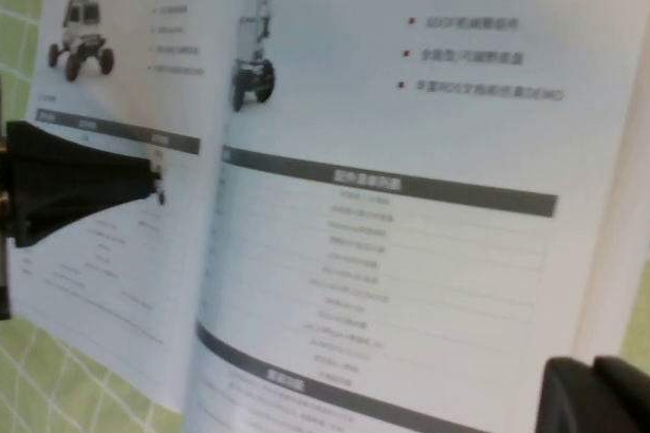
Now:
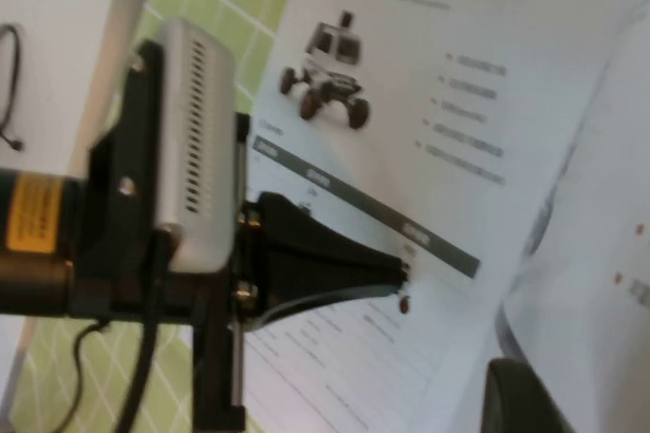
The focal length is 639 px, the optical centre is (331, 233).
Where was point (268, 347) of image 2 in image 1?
[76, 283]
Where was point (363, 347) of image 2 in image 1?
[140, 246]
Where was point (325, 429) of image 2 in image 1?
[126, 328]
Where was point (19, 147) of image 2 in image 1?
out of view
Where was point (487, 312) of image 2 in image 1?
[213, 176]
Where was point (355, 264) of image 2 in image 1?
[102, 164]
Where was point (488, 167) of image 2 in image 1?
[193, 65]
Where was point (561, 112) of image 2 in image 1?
[228, 6]
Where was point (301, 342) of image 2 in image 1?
[98, 266]
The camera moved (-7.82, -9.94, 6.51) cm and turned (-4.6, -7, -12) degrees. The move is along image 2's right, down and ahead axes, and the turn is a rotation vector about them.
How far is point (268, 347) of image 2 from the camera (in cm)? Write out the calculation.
Same point in image 1: (76, 283)
Lens distortion: small
Without the rotation = (76, 283) rotated by (4.6, 7, 12) degrees = (163, 187)
Shift in y = 187 - 347 = -160 px
Pixels from centre = 187 - 233 = -46 px
Depth = (focal length * move down - pixels from centre * move ahead) / shift = (639 * (-9.94) - (-46) * 6.51) / (-160) = (-6351.66 - (-299.46)) / (-160) = -6052.2 / (-160) = 37.8 cm
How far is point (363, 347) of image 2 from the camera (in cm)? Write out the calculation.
Same point in image 1: (140, 246)
Lens distortion: small
Without the rotation = (140, 246) rotated by (4.6, 7, 12) degrees = (228, 164)
Shift in y = 164 - 347 = -183 px
Pixels from centre = 164 - 233 = -69 px
Depth = (focal length * move down - pixels from centre * move ahead) / shift = (639 * (-9.94) - (-69) * 6.51) / (-183) = (-6351.66 - (-449.19)) / (-183) = -5902.47 / (-183) = 32.3 cm
